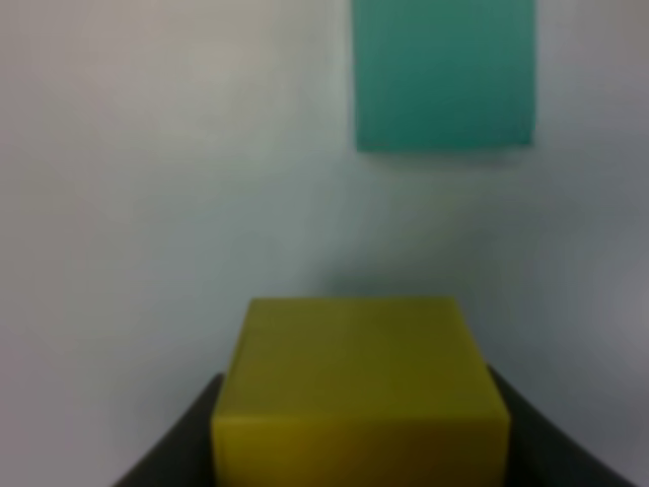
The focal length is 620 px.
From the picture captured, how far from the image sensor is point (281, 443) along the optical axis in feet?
0.333

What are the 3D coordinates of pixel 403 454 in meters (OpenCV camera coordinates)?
(0.013, 0.034, 0.102)

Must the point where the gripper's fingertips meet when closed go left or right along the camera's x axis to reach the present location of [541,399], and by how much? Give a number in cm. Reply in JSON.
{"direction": "right", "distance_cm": 3.7}

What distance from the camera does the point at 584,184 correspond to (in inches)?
6.85

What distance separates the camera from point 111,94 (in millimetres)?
164

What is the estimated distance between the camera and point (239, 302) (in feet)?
0.576

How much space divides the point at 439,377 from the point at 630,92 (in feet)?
0.359

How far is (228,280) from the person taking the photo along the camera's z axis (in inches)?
6.86

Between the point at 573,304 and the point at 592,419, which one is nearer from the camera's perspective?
the point at 592,419

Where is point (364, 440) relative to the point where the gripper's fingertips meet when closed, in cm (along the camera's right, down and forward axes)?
(0.4, 0.2, -1.9)

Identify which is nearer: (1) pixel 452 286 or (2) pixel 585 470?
(2) pixel 585 470

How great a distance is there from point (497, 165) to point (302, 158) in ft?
0.177

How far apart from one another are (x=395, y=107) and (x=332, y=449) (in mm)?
94

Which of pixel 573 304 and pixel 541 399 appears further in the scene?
pixel 573 304

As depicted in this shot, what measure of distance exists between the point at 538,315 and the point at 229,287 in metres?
0.089

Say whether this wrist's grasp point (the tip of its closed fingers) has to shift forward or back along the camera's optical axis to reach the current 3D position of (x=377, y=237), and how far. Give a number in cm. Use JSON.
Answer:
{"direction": "forward", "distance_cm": 5.4}

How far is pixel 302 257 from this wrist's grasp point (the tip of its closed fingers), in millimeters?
61

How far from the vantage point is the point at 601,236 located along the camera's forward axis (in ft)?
0.577

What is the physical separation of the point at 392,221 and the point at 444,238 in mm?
16

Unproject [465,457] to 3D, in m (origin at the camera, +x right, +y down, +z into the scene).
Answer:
(0.023, 0.035, 0.102)

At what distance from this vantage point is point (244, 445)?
0.333 feet

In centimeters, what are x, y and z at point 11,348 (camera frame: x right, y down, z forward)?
(-8.9, 2.9, 17.6)

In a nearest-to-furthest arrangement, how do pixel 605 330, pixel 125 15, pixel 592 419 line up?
pixel 592 419 → pixel 125 15 → pixel 605 330

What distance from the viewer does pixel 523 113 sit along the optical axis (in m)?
0.165

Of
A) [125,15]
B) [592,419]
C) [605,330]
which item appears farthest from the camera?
[605,330]

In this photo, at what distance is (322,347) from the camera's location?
11.8 centimetres
